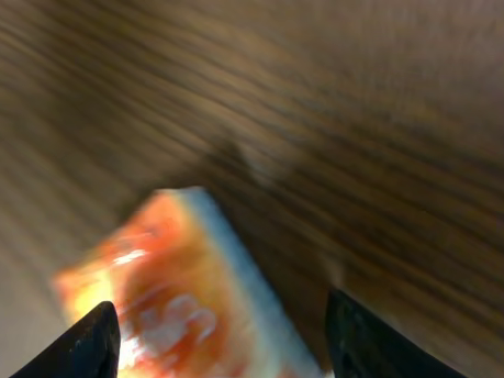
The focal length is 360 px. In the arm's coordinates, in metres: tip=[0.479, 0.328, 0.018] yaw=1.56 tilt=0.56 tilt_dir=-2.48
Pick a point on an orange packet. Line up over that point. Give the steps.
Orange packet: pixel (172, 276)
Spot straight below the gripper: (211, 327)
Gap right in the picture ~ -0.009 m
Gap up in the picture ~ 0.014 m
Picture right, in the arm's axes = (cos(yaw), sin(yaw)) = (cos(1.56), sin(1.56)) = (0.011, 1.000)
Picture up, in the arm's axes = (-sin(yaw), cos(yaw)) = (-1.000, 0.011)
Move = gap right * picture right + gap up * picture up = -0.009 * (0.011, 1.000) + 0.014 * (-1.000, 0.011) = (-0.014, -0.009) m
New position = tip + move = (0.479, 0.328) + (-0.014, -0.009) = (0.465, 0.319) m
Length of the move = sqrt((-0.014)**2 + (-0.009)**2) = 0.017 m
Lined up already (within 0.02 m)? 0.017 < 0.02, so yes
